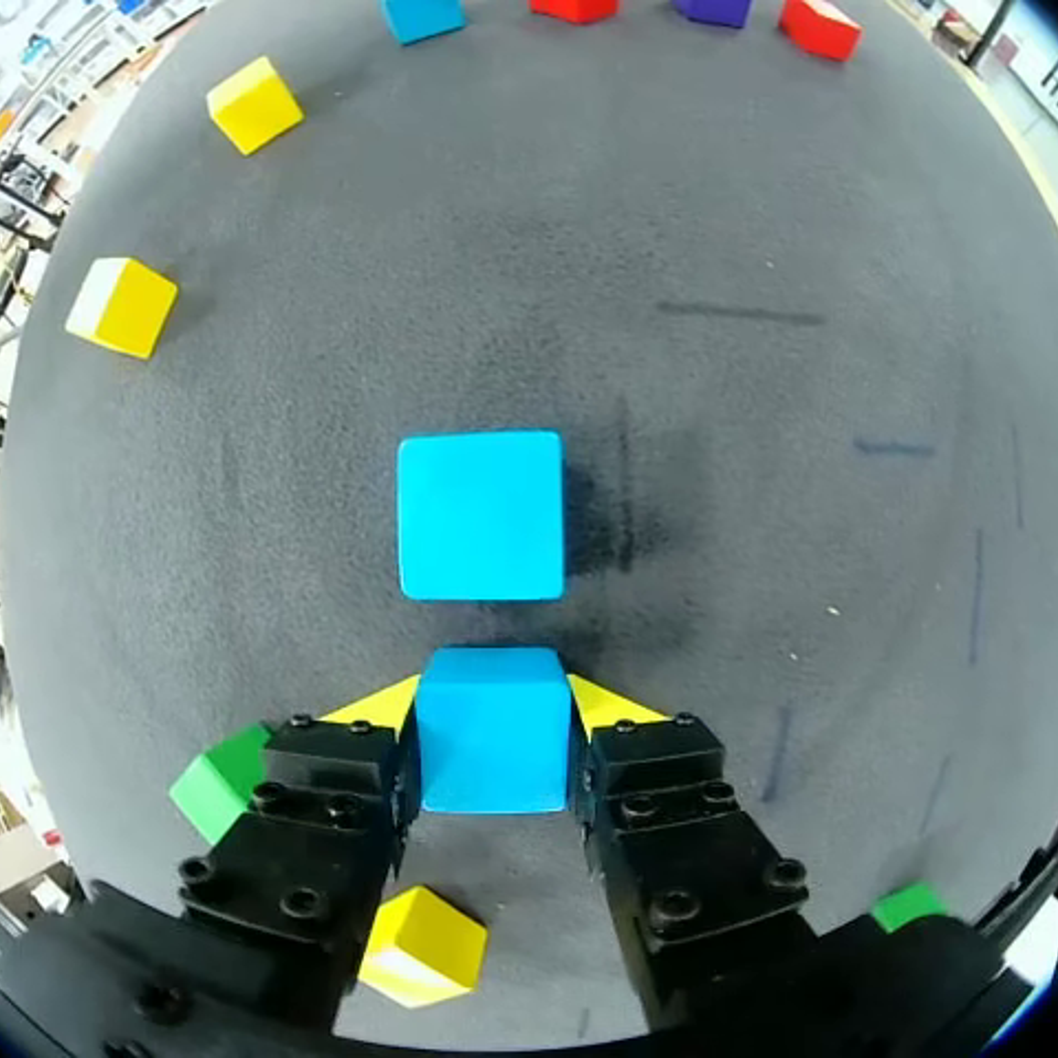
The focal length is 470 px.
The physical width of the blue cube at column 479, row 494 comes out to 2.9 cm.
